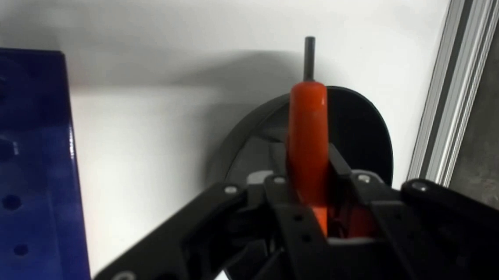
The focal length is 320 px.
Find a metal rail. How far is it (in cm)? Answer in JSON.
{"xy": [450, 88], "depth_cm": 42.7}
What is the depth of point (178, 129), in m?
0.275
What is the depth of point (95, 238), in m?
0.266
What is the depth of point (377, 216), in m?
0.097
